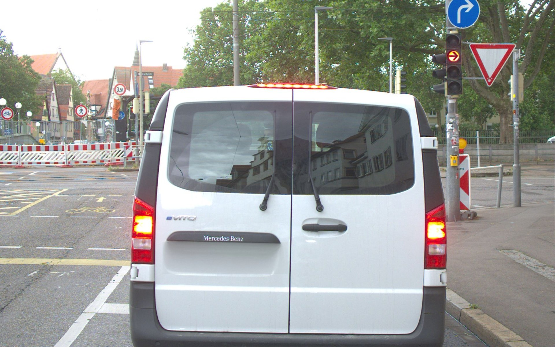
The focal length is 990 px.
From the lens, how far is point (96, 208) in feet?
65.3

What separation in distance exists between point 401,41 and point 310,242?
44.5 m

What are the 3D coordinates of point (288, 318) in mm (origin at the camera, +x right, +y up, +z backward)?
(72, -808, -5431)

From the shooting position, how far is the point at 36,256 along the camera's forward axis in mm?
12560

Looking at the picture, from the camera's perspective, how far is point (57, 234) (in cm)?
1520

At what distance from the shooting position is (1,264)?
11.8 meters

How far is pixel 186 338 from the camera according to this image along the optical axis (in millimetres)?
5458

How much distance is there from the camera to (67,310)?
897 cm

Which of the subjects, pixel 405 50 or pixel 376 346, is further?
pixel 405 50

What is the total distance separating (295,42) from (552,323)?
40689mm

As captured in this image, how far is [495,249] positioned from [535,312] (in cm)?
501

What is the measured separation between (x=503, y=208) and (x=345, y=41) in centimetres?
2453

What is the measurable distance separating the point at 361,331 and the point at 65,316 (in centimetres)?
404

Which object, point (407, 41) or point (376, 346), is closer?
point (376, 346)

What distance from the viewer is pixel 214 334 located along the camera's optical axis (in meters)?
5.44

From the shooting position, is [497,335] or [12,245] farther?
[12,245]

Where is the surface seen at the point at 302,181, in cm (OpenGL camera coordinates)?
(15, -6, -547)

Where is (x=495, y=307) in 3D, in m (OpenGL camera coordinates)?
(1.99, -1.23, -8.94)

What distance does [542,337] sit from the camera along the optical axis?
7.58 meters

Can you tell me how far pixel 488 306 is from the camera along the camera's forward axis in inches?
352

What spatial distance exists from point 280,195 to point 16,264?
23.6 feet

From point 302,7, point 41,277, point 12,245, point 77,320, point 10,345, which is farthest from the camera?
point 302,7

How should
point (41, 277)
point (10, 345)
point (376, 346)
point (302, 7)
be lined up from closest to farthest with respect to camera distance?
point (376, 346), point (10, 345), point (41, 277), point (302, 7)
